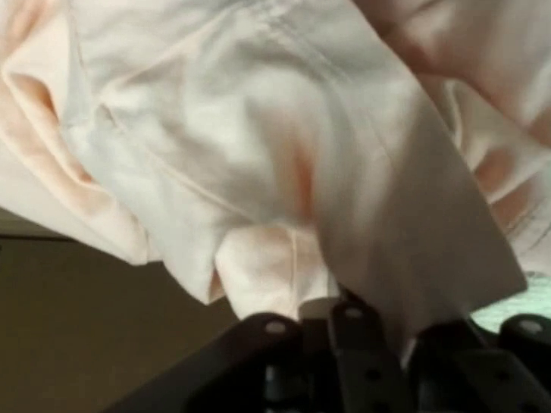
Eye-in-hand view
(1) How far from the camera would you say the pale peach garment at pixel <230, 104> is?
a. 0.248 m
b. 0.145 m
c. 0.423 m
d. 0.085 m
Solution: b.
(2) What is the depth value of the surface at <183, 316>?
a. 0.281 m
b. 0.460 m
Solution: a.
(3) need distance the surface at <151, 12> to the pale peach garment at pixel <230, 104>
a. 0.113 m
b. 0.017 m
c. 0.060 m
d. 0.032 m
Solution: d.
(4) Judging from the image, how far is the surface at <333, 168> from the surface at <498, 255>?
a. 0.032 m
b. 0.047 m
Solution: b.
